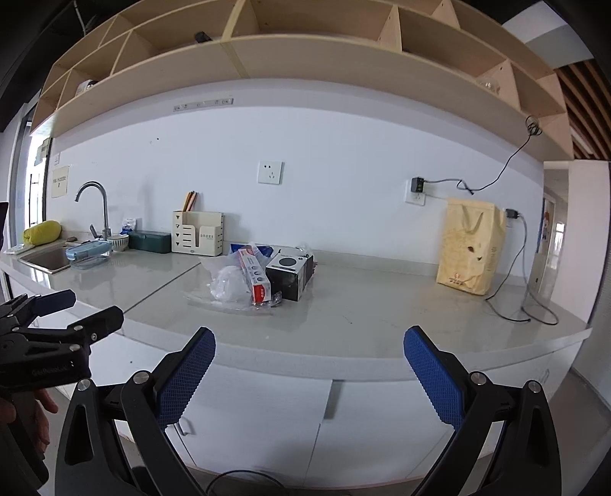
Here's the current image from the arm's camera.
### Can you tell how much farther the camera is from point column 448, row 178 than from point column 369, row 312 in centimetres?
30.2 centimetres

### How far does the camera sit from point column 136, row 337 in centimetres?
37.0 centimetres

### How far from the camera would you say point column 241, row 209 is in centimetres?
90.2 centimetres

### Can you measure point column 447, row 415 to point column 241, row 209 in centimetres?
93.7 centimetres

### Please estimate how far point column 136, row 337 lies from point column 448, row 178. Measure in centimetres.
119.7 centimetres

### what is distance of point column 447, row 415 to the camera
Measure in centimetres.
6.4 centimetres

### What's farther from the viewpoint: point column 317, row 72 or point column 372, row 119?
point column 372, row 119

